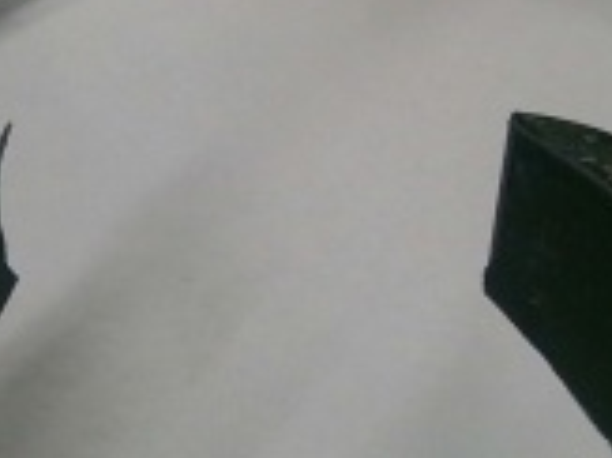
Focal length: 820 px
What distance separates pixel column 114, row 456 from the camera? Around 129 mm.
Work out how far pixel column 178, row 294 is from the camera's viewpoint. Around 148 mm.
What's the distance from my viewpoint to pixel column 80, row 193? Around 150 mm.
